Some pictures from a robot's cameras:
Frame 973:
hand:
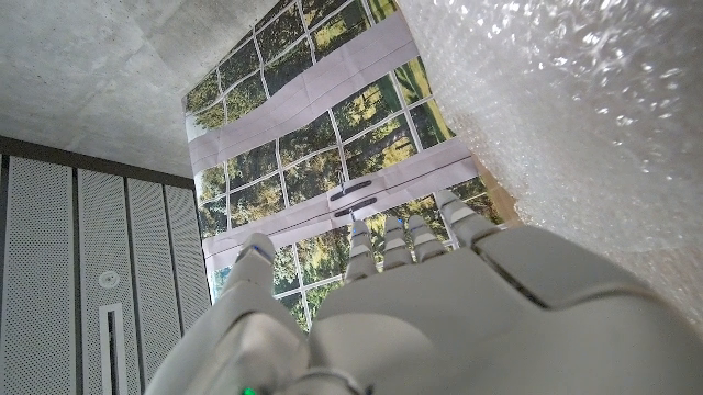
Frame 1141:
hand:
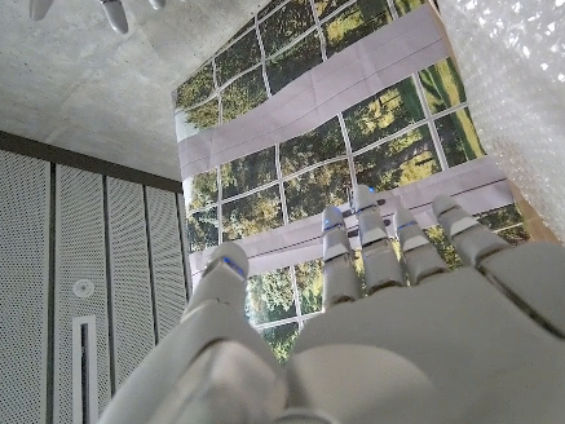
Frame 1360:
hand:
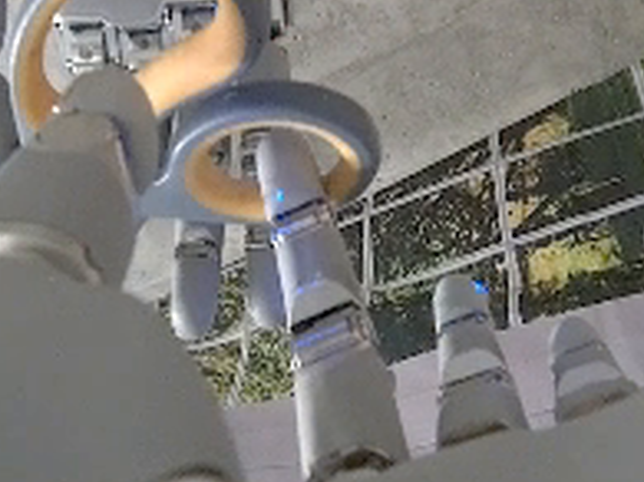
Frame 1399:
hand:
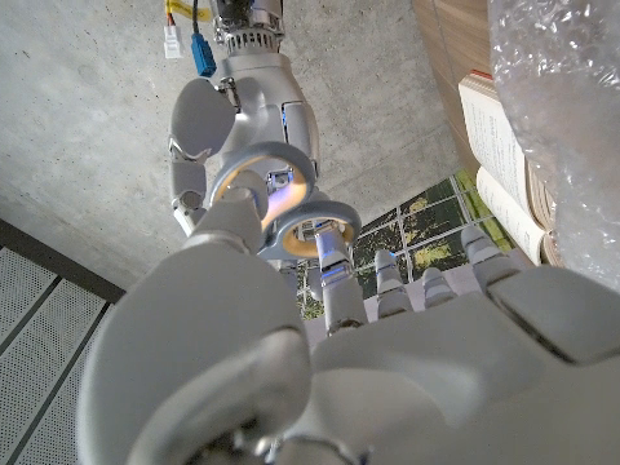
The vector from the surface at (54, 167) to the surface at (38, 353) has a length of 24.4 inches.
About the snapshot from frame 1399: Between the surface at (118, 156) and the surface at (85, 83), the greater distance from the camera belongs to the surface at (118, 156).
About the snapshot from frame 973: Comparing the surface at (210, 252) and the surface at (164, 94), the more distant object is the surface at (164, 94).
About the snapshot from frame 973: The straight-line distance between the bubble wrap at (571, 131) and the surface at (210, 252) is 32.8 inches.
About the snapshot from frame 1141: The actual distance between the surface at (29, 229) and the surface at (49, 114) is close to 16.7 inches.
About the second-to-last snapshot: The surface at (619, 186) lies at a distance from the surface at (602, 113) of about 4.9 inches.
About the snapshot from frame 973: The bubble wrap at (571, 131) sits 6.0 inches from the camera.
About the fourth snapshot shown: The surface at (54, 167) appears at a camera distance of 41.1 inches.
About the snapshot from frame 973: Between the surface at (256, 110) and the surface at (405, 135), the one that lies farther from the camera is the surface at (256, 110).
